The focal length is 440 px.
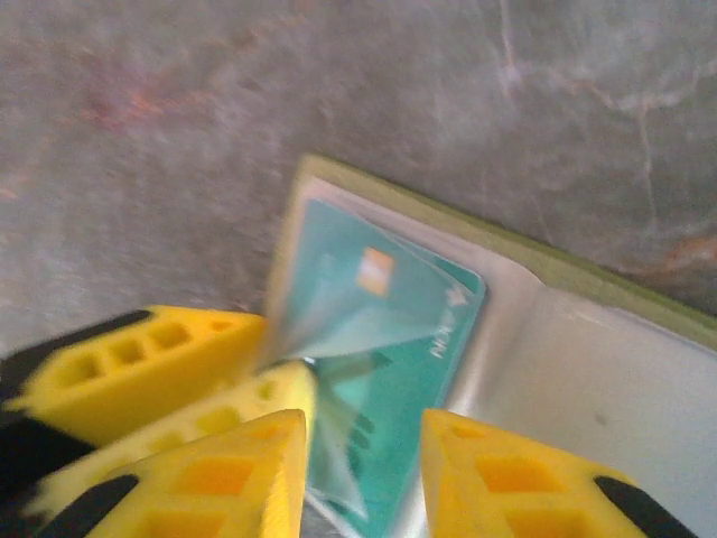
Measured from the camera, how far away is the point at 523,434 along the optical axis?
9.5cm

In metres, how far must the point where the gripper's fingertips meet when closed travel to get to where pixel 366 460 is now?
0.03

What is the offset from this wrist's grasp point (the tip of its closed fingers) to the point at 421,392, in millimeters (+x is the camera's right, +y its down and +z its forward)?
(14, -4, 13)

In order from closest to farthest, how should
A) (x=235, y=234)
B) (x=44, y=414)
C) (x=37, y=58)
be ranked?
(x=44, y=414) → (x=235, y=234) → (x=37, y=58)

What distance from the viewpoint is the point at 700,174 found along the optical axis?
7.8 cm

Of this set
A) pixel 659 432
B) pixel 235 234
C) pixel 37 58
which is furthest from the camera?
pixel 37 58

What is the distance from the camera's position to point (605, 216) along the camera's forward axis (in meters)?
0.09

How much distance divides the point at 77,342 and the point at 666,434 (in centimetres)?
14.3

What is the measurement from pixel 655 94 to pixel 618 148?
0.036ft

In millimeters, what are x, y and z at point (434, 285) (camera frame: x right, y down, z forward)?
(17, 5, 102)

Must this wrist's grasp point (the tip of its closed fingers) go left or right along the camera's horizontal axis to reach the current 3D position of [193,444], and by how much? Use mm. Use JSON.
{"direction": "left", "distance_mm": 29}

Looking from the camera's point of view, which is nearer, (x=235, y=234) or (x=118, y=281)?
(x=235, y=234)

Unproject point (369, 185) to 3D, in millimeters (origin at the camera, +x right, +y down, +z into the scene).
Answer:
(2, -21, 118)

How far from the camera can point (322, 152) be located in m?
0.13

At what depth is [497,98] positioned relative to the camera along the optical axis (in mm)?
97

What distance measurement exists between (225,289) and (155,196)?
5.4cm

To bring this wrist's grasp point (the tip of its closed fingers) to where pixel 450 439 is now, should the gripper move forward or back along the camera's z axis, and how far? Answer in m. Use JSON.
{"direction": "back", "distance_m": 0.018}

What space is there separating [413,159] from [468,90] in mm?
20

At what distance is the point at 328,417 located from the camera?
125mm

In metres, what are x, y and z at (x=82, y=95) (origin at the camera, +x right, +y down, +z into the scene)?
(-0.131, -0.079, 0.202)

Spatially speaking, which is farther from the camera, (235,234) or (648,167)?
(235,234)

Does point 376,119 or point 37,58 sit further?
point 37,58

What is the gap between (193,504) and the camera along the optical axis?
0.190 ft

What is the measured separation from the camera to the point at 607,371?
82mm

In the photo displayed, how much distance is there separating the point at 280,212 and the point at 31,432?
86 millimetres

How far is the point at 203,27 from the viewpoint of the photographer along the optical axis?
150 mm

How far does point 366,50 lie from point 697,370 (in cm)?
10.2
